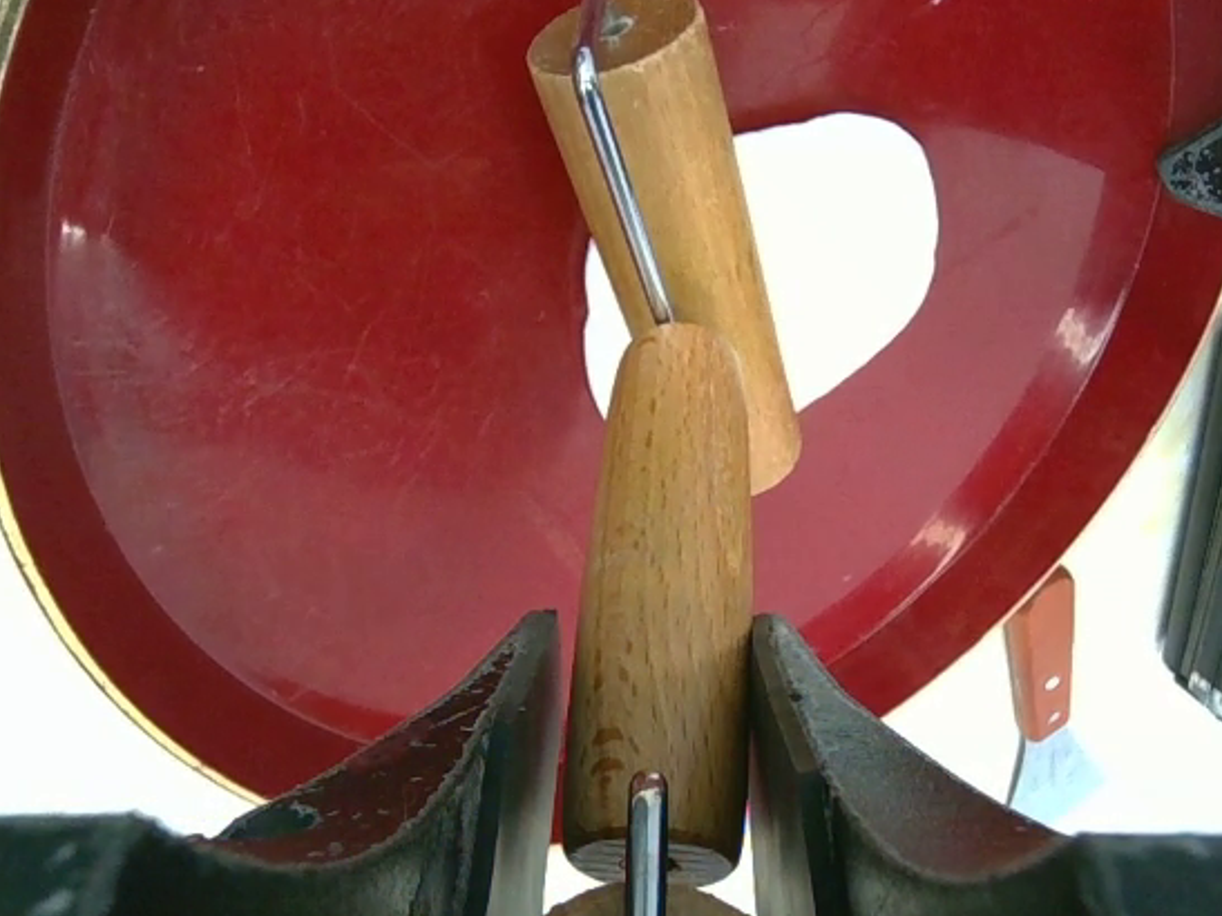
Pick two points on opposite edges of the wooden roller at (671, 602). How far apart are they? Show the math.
True size ≈ 2.5 cm
Opposite edges: (582, 598), (751, 607)
Size in the image = sqrt((751 - 582)^2 + (607 - 598)^2) = 169 px
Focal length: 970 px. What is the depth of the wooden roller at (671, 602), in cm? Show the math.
Depth = focal length * true size / size in the image = 970 * 2.5 / 169 = 14.3 cm
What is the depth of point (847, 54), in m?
0.21
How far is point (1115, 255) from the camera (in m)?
0.29
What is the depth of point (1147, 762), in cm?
53.9
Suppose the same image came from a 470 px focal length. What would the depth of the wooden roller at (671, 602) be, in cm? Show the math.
Depth = focal length * true size / size in the image = 470 * 2.5 / 169 = 7.0 cm
